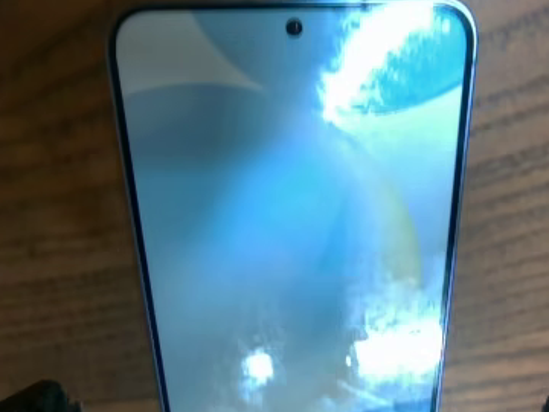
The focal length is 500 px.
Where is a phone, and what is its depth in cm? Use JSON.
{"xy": [292, 101], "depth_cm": 10.3}
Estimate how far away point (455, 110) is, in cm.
10.6
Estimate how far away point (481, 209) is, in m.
0.127
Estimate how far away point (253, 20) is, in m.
0.097
